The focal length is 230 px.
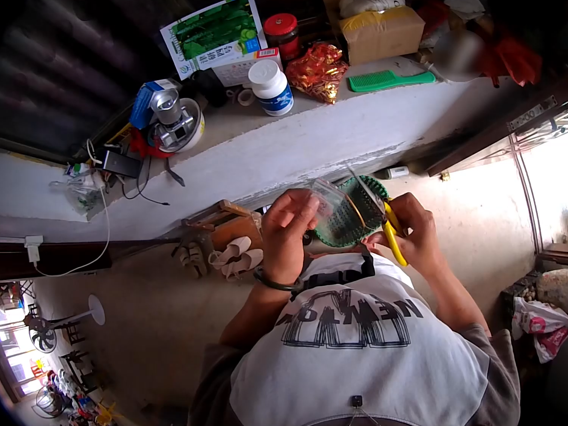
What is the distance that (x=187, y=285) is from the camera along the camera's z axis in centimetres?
166.8

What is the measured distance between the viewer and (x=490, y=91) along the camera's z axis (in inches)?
15.40

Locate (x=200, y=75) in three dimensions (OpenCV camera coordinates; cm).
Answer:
(-17.6, -27.3, 38.8)

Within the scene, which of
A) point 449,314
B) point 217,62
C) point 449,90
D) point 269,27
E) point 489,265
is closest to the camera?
point 449,314

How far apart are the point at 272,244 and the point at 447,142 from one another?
3.938 ft

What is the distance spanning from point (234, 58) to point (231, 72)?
0.114ft

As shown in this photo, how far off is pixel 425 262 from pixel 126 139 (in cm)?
79.8

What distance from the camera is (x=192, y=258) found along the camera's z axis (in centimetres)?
159.6

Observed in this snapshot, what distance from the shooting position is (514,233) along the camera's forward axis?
1.159 metres

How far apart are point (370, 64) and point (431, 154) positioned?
969mm

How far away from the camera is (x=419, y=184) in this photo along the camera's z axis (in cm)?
127.9

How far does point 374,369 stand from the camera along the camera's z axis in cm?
17.6

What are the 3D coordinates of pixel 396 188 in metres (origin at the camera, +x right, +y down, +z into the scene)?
(0.698, -0.155, 1.331)

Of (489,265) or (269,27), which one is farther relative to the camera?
(489,265)

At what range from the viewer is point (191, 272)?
5.333 ft

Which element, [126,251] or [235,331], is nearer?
[235,331]

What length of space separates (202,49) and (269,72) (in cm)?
16.6

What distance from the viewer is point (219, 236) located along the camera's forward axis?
1.267 meters

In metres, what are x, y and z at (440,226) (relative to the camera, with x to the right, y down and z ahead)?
(1.010, 0.094, 1.259)

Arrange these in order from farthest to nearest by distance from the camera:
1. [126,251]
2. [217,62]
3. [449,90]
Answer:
[126,251] > [449,90] > [217,62]

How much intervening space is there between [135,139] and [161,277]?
1.537m

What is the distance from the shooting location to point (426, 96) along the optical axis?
0.460 m

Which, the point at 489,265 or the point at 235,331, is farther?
the point at 489,265
